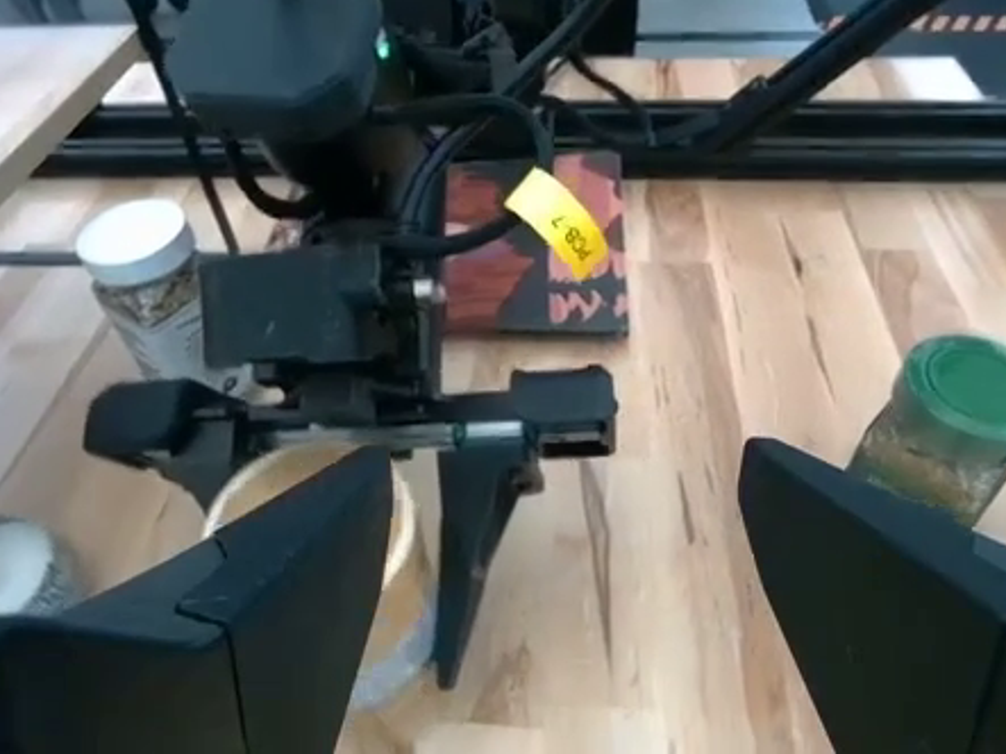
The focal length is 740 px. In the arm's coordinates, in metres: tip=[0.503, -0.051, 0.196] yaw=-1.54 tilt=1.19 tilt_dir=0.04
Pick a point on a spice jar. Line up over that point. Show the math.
Spice jar: pixel (132, 241)
Where the gripper would land: below the image
Offset right in the image ≈ -0.165 m
Offset up in the image ≈ 0.183 m
Image right, in the arm's axes = (cos(yaw), sin(yaw)) = (cos(-1.54), sin(-1.54)) = (0.031, -1.000)
Image up, in the arm's axes = (-sin(yaw), cos(yaw)) = (1.000, 0.031)
Move = offset right * image right + offset up * image up = -0.165 * (0.031, -1.000) + 0.183 * (1.000, 0.031) = (0.178, 0.171) m
New position = tip + move = (0.503, -0.051) + (0.178, 0.171) = (0.681, 0.120) m
Length of the move = sqrt(0.178^2 + 0.171^2) = 0.247 m
Lined up before moving (within 0.02 m)? 0.247 >= 0.02, so no
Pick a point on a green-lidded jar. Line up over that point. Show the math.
Green-lidded jar: pixel (966, 421)
Where the gripper would land: below the image
Offset right in the image ≈ 0.125 m
Offset up in the image ≈ 0.081 m
Image right, in the arm's axes = (cos(yaw), sin(yaw)) = (cos(-1.54), sin(-1.54)) = (0.031, -1.000)
Image up, in the arm's axes = (-sin(yaw), cos(yaw)) = (1.000, 0.031)
Move = offset right * image right + offset up * image up = 0.125 * (0.031, -1.000) + 0.081 * (1.000, 0.031) = (0.085, -0.122) m
New position = tip + move = (0.503, -0.051) + (0.085, -0.122) = (0.588, -0.173) m
Length of the move = sqrt(0.085^2 + (-0.122)^2) = 0.149 m
Lined up before moving (within 0.02 m)? 0.149 >= 0.02, so no
